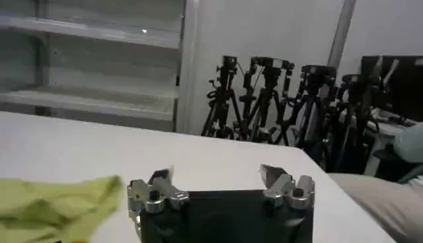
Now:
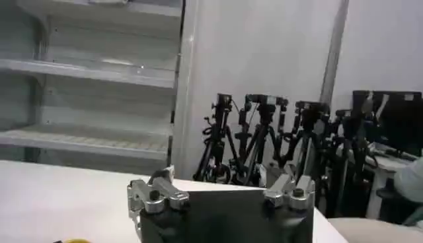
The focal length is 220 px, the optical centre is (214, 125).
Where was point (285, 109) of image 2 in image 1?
[290, 74]
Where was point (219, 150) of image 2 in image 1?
[223, 112]
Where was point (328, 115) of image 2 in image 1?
[334, 78]
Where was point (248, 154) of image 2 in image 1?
[252, 117]
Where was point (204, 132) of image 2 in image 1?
[209, 95]
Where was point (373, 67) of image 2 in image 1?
[387, 30]
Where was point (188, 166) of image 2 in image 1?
[193, 127]
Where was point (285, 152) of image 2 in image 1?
[288, 117]
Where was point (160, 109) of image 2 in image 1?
[165, 72]
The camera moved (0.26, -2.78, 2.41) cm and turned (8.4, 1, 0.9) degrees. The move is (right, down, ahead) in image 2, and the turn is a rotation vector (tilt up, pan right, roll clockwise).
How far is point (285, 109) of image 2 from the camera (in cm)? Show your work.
Match in image 1: (290, 74)
Lens distortion: small
Corrected for the turn = (290, 74) rotated by (-8.4, -1, -0.9) degrees = (284, 106)
Parallax in y = 106 - 109 = -3 px, too small to triangulate
Estimated depth ≈ 136.5 cm
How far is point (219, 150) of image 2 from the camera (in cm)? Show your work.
Match in image 1: (223, 112)
Lens distortion: small
Corrected for the turn = (223, 112) rotated by (-8.4, -1, -0.9) degrees = (219, 144)
Parallax in y = 144 - 150 = -6 px, too small to triangulate
Estimated depth ≈ 111.9 cm
